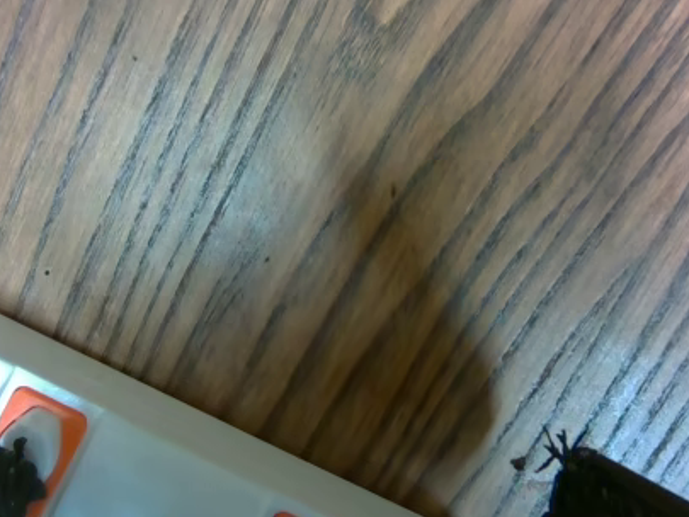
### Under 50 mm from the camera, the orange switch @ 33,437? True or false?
false

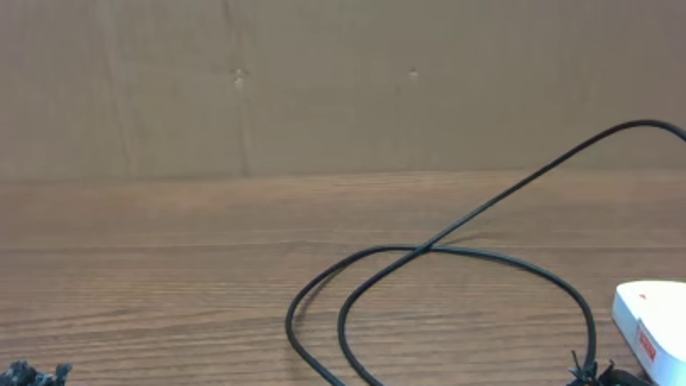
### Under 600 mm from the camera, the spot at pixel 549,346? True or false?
true

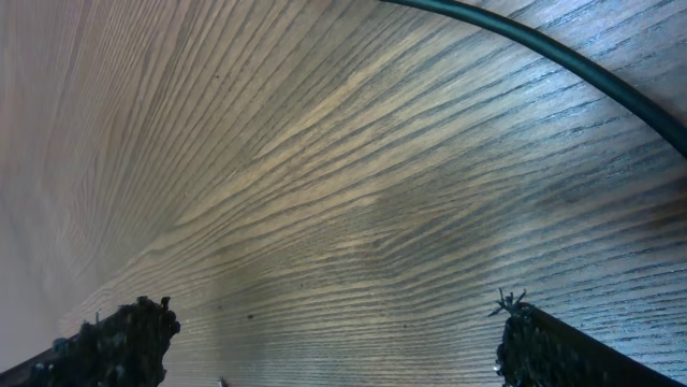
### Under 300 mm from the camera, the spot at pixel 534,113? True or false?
true

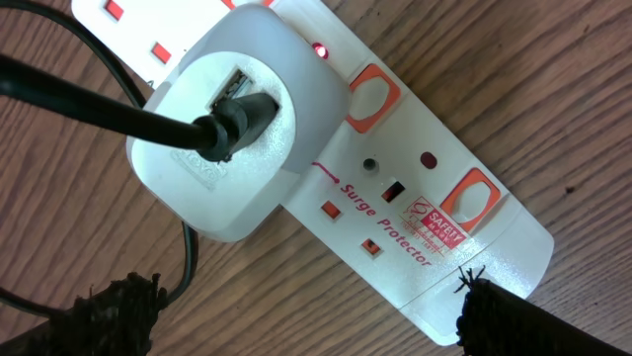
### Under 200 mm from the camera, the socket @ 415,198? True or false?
true

